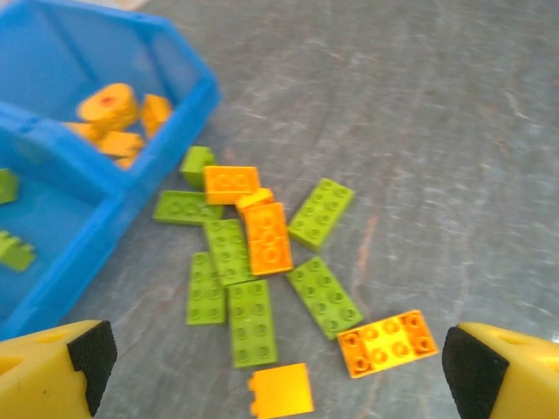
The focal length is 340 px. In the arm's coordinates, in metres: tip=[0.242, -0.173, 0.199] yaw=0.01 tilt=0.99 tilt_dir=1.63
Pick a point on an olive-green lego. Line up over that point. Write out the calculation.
Olive-green lego: pixel (253, 340)
Going straight down, the gripper lands at: (302, 385)
Gap right in the picture ≈ -0.036 m
Gap up in the picture ≈ 0.031 m
Picture right, in the arm's axes = (cos(yaw), sin(yaw)) = (cos(0.01), sin(0.01)) = (1.000, 0.010)
Picture up, in the arm's axes = (-sin(yaw), cos(yaw)) = (-0.010, 1.000)
Move = gap right × picture right + gap up × picture up = -0.036 × (1.000, 0.010) + 0.031 × (-0.010, 1.000) = (-0.036, 0.031) m
New position = tip + move = (0.242, -0.173) + (-0.036, 0.031) = (0.206, -0.142) m
Distance to move = √((-0.036)² + 0.031²) = 0.048 m
Already lined up (within 0.02 m)? 0.048 ≥ 0.02, so no
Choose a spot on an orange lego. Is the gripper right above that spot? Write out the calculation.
Orange lego: pixel (395, 340)
Going straight down, the gripper lands at: (302, 385)
Gap right in the picture ≈ 0.068 m
Gap up in the picture ≈ 0.028 m
Picture right, in the arm's axes = (cos(yaw), sin(yaw)) = (cos(0.01), sin(0.01)) = (1.000, 0.010)
Picture up, in the arm's axes = (-sin(yaw), cos(yaw)) = (-0.010, 1.000)
Move = gap right × picture right + gap up × picture up = 0.068 × (1.000, 0.010) + 0.028 × (-0.010, 1.000) = (0.068, 0.029) m
New position = tip + move = (0.242, -0.173) + (0.068, 0.029) = (0.310, -0.144) m
Distance to move = √(0.068² + 0.029²) = 0.074 m
Lined up (within 0.02 m)? 0.074 ≥ 0.02, so no
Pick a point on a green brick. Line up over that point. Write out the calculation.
Green brick: pixel (330, 305)
Going straight down, the gripper lands at: (302, 385)
Gap right in the picture ≈ 0.025 m
Gap up in the picture ≈ 0.058 m
Picture right, in the arm's axes = (cos(yaw), sin(yaw)) = (cos(0.01), sin(0.01)) = (1.000, 0.010)
Picture up, in the arm's axes = (-sin(yaw), cos(yaw)) = (-0.010, 1.000)
Move = gap right × picture right + gap up × picture up = 0.025 × (1.000, 0.010) + 0.058 × (-0.010, 1.000) = (0.024, 0.058) m
New position = tip + move = (0.242, -0.173) + (0.024, 0.058) = (0.266, -0.115) m
Distance to move = √(0.024² + 0.058²) = 0.063 m
Already lined up (within 0.02 m)? 0.063 ≥ 0.02, so no
